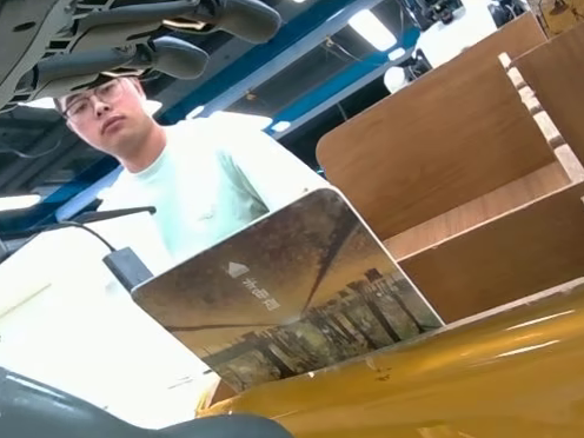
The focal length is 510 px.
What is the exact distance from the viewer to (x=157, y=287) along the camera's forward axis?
9.9cm

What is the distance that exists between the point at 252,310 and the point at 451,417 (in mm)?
40

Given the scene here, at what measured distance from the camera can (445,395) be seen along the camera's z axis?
0.087m

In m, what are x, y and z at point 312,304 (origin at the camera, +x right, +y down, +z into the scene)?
(0.004, 0.016, 0.095)

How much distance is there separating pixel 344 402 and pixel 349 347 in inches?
0.40

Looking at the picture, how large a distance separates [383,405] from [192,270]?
4.2 cm

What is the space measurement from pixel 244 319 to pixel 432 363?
0.036 m

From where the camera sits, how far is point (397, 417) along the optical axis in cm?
9.1

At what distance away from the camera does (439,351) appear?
0.289 ft

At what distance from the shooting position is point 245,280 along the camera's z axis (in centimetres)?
9.4

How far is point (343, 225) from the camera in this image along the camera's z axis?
0.084 m

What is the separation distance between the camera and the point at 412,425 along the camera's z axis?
9.1 centimetres

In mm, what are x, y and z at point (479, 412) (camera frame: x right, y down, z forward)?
(31, 32, 86)

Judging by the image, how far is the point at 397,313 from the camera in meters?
0.093

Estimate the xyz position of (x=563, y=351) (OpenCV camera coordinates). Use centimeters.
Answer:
(4.1, 2.0, 7.9)

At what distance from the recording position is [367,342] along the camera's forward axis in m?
0.098
